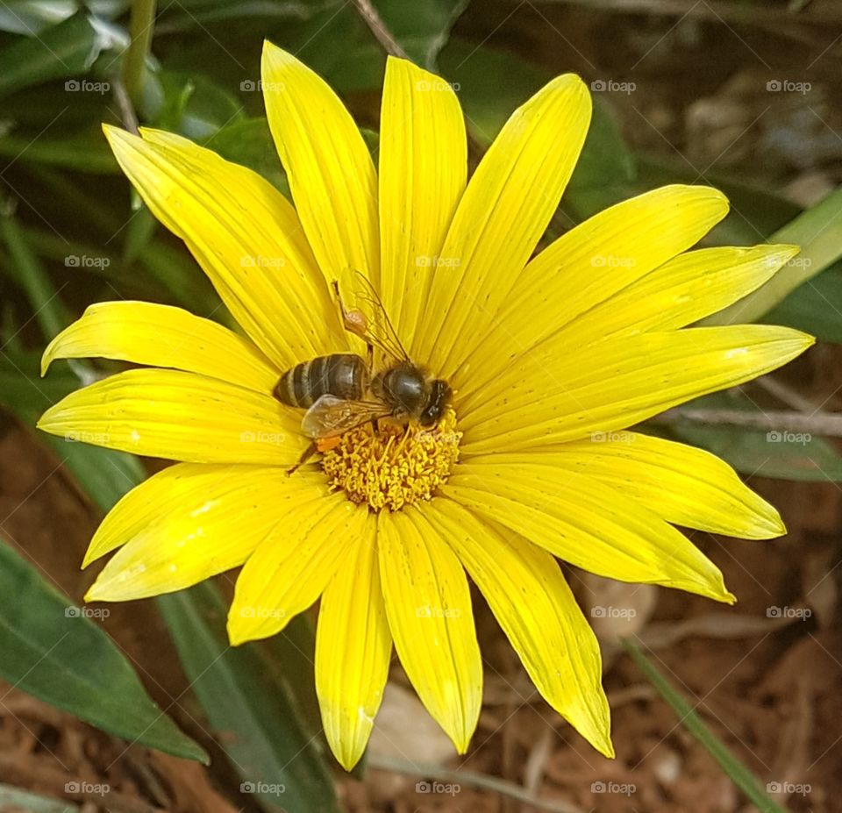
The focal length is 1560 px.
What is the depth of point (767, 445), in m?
0.142
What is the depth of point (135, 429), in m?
0.111
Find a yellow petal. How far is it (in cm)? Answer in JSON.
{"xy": [615, 382], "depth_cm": 11.7}
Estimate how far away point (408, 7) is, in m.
0.139
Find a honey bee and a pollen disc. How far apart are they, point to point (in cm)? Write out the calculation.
Honey bee: at (360, 382), depth ≈ 12.2 cm
Pollen disc: at (394, 462), depth ≈ 12.6 cm
Offset in the image plane ≈ 0.7 cm
Depth offset = 12.6 - 12.2 = 0.4 cm
Distance = sqrt(offset in the image plane^2 + depth offset^2) = sqrt(0.7^2 + 0.4^2) = 0.8 cm
